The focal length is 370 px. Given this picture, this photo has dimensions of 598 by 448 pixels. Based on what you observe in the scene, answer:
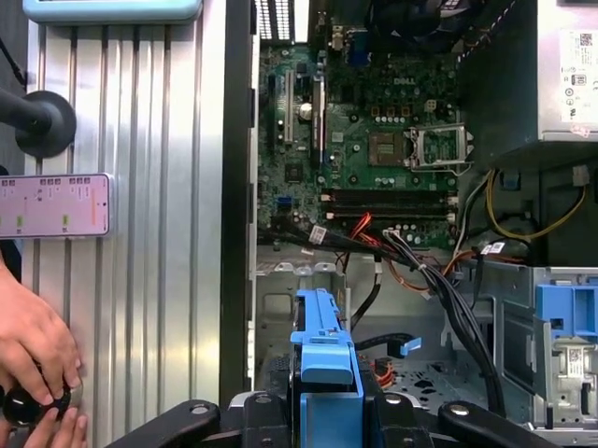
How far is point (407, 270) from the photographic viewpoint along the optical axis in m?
0.456

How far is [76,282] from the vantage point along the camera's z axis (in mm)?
459

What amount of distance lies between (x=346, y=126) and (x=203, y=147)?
0.178m

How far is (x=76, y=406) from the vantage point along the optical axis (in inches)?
17.62

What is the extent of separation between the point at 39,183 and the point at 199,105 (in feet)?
0.720

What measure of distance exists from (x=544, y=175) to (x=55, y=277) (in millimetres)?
619

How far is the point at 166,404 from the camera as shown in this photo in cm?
45.5

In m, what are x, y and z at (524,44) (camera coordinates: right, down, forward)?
(0.204, -0.165, 0.328)

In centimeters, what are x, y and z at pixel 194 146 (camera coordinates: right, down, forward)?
(-12.8, -10.3, 46.4)

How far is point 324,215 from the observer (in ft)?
1.455

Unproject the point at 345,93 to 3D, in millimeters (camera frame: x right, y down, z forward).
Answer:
(58, -163, 448)

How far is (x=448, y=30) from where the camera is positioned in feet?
1.208

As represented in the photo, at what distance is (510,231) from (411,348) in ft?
0.856

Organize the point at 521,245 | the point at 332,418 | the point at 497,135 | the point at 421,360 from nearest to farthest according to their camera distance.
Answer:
1. the point at 332,418
2. the point at 497,135
3. the point at 521,245
4. the point at 421,360

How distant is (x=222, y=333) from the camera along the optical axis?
0.282 metres

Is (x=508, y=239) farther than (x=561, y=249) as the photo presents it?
No

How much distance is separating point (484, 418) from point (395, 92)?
414 mm

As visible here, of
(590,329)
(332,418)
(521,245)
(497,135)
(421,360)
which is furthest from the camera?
(421,360)

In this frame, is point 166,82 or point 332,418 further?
point 166,82

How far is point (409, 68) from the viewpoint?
44.9 centimetres

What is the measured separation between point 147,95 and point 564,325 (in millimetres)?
499

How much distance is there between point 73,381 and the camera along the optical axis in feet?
1.424
